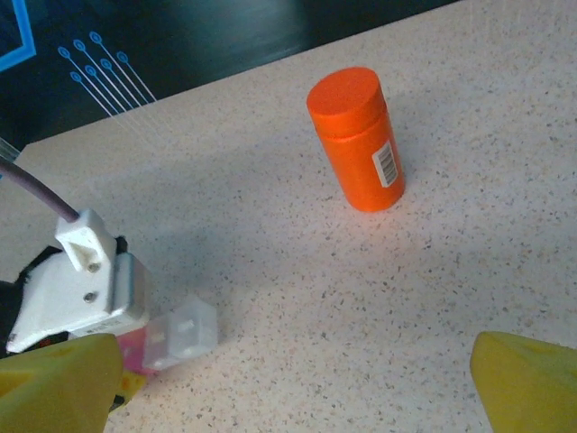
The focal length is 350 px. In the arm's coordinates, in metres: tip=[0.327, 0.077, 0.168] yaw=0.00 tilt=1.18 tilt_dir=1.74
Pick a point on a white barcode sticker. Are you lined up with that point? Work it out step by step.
White barcode sticker: at (383, 160)
Spot straight below the gripper: below the picture
Offset right in the picture ≈ 0.032 m
Offset up in the picture ≈ 0.166 m
Picture right, in the arm's axes = (cos(yaw), sin(yaw)) = (cos(0.00), sin(0.00)) = (1.000, 0.000)
Picture up, in the arm's axes = (-sin(yaw), cos(yaw)) = (0.000, 1.000)
Move = offset right × picture right + offset up × picture up = 0.032 × (1.000, 0.000) + 0.166 × (0.000, 1.000) = (0.032, 0.166) m
Goal = tip + move = (0.327, 0.077) + (0.032, 0.166) = (0.359, 0.243) m
Distance to move = √(0.032² + 0.166²) = 0.169 m
Lined up (within 0.02 m)? 0.169 ≥ 0.02, so no
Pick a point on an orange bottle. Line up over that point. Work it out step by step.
Orange bottle: at (347, 107)
Spot straight below the gripper: below the picture
Offset right in the picture ≈ 0.019 m
Offset up in the picture ≈ 0.165 m
Picture right, in the arm's axes = (cos(yaw), sin(yaw)) = (cos(0.00), sin(0.00)) = (1.000, 0.000)
Picture up, in the arm's axes = (-sin(yaw), cos(yaw)) = (0.000, 1.000)
Move = offset right × picture right + offset up × picture up = 0.019 × (1.000, 0.000) + 0.165 × (0.000, 1.000) = (0.019, 0.165) m
Goal = tip + move = (0.327, 0.077) + (0.019, 0.165) = (0.346, 0.242) m
Distance to move = √(0.019² + 0.165²) = 0.166 m
Lined up before moving (within 0.02 m)? 0.166 ≥ 0.02, so no
